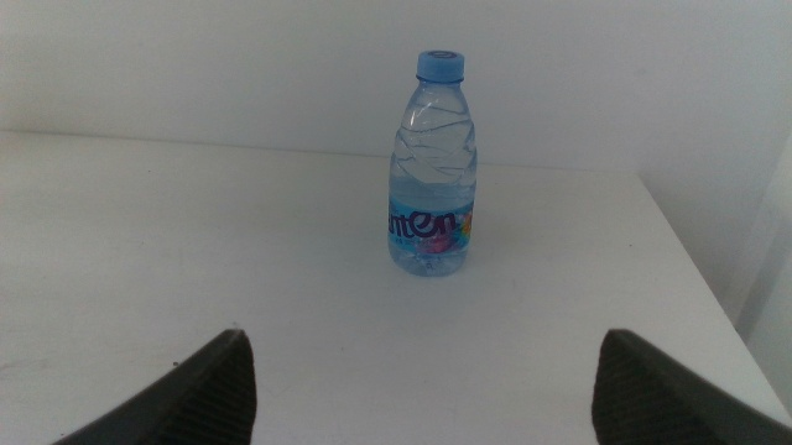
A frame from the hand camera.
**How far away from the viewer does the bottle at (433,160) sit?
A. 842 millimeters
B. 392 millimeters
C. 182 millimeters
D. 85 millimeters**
B

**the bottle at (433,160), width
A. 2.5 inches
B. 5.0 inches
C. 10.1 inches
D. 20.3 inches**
A

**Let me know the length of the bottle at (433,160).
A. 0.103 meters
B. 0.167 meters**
B

